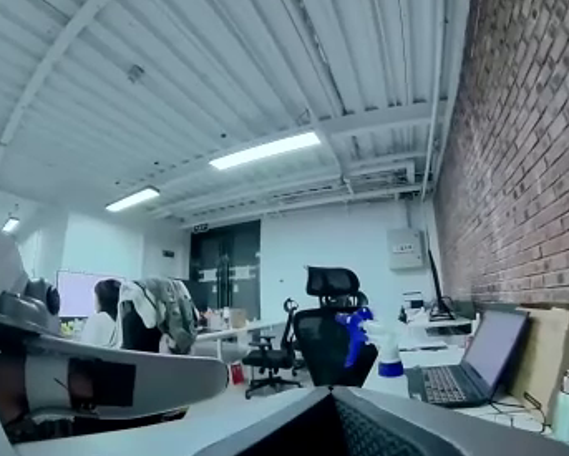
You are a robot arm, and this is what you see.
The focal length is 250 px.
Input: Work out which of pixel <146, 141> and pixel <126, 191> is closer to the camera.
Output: pixel <146, 141>
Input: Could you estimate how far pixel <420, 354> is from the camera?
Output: 98 centimeters
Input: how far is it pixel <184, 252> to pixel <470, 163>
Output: 474 centimeters
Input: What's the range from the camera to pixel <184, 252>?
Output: 481 centimeters
